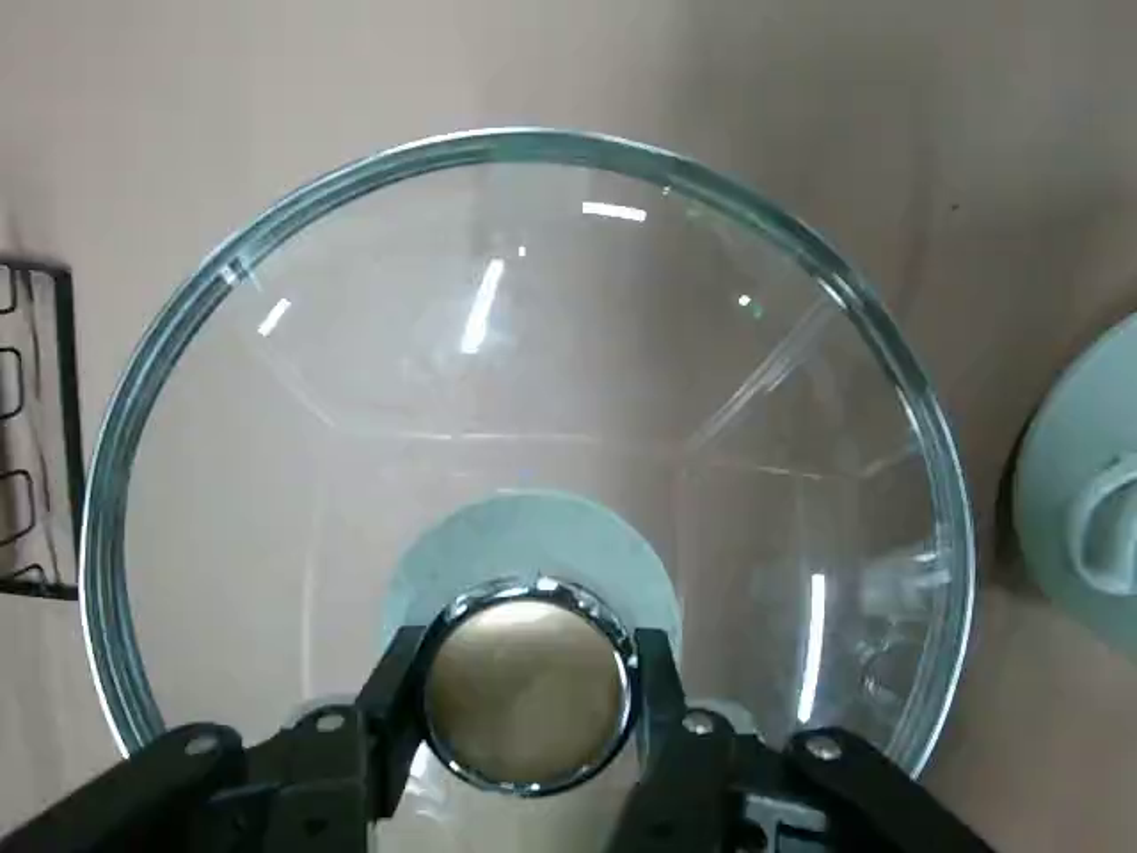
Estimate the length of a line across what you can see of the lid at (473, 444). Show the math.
Physical span ≈ 22.9 cm
Edge pixels: (102, 434), (954, 457)
Apparent span = sqrt((954 - 102)^2 + (457 - 434)^2) = 852 px
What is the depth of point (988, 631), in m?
0.49
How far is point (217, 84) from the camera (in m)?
0.39
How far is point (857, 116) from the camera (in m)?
0.40
